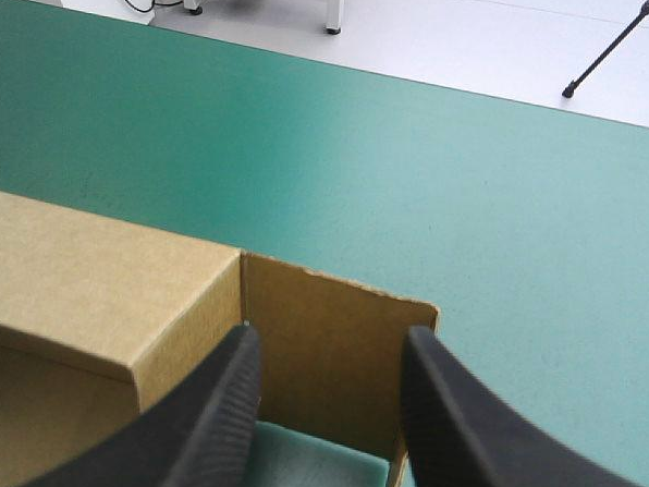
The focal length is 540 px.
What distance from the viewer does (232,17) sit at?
219.7 centimetres

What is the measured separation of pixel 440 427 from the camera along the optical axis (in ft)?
0.296

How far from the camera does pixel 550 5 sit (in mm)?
2353

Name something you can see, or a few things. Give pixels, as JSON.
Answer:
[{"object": "back wall", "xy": [96, 260]}]

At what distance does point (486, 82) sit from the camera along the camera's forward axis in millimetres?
2036

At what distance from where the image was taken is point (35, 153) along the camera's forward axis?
0.562 m

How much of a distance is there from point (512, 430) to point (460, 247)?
0.445m

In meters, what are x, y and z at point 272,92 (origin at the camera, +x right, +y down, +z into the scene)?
(-0.062, -0.181, 0.635)

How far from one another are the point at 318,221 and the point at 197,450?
45.3cm

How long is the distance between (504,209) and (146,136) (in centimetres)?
38.6

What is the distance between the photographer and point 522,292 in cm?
48.8

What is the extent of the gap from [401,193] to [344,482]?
0.279m

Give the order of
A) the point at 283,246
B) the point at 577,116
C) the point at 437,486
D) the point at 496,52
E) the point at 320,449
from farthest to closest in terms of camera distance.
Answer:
the point at 496,52, the point at 577,116, the point at 283,246, the point at 320,449, the point at 437,486

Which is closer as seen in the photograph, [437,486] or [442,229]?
[437,486]

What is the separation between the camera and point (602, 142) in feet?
1.982

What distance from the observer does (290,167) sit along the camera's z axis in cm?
56.5

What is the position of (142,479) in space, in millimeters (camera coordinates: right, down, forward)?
(-22, 28, 65)

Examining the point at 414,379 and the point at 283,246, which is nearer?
the point at 414,379
